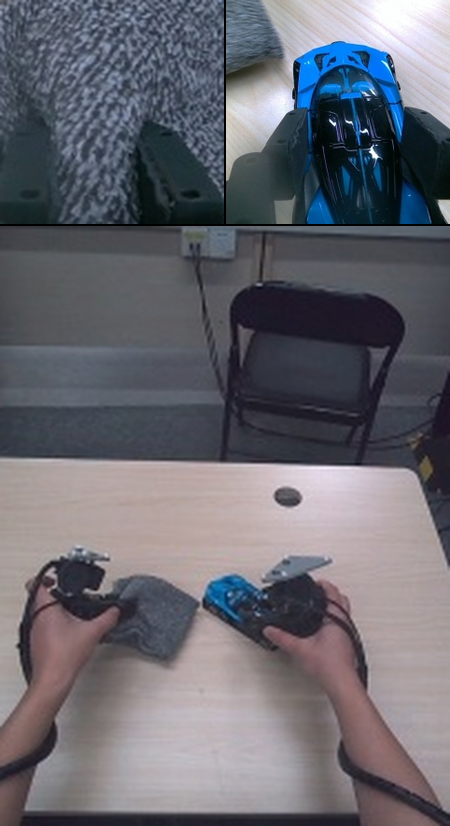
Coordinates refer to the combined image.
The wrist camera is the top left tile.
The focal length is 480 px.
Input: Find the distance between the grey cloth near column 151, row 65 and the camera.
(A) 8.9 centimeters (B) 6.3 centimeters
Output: A
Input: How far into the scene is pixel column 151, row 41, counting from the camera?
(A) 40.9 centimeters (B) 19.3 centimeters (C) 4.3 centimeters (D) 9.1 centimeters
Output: D
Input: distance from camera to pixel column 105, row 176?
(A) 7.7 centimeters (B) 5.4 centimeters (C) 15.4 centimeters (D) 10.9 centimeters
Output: A
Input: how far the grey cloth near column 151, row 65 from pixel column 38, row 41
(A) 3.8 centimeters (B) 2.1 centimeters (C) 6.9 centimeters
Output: B
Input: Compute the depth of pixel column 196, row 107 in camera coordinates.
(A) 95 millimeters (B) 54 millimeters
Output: A
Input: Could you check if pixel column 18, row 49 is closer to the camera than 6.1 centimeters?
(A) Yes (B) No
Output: B
